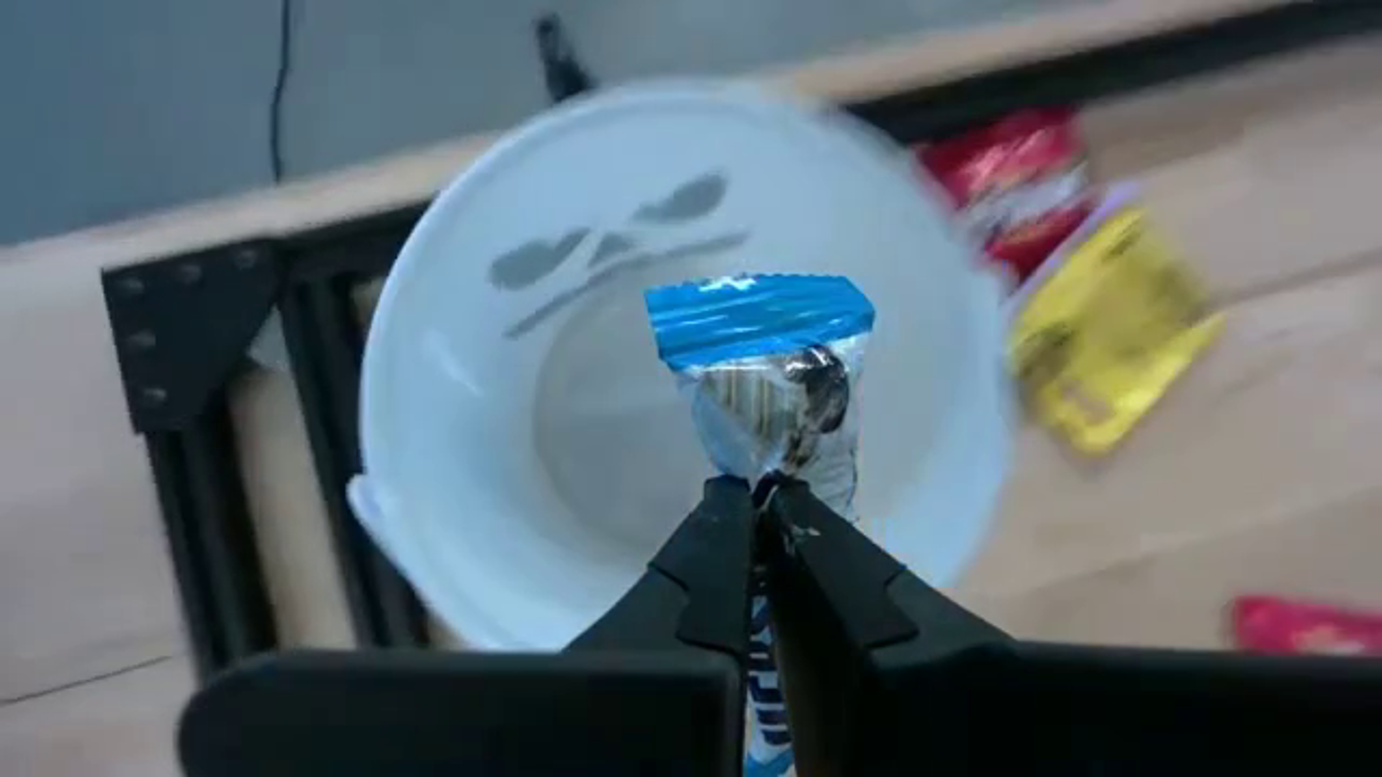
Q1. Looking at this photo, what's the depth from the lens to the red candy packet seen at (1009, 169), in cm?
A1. Around 27.1cm

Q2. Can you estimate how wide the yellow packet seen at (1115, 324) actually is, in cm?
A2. Around 8.0cm

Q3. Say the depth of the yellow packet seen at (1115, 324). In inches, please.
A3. Around 10.7in

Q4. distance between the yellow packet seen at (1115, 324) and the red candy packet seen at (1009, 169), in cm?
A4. Around 7.4cm

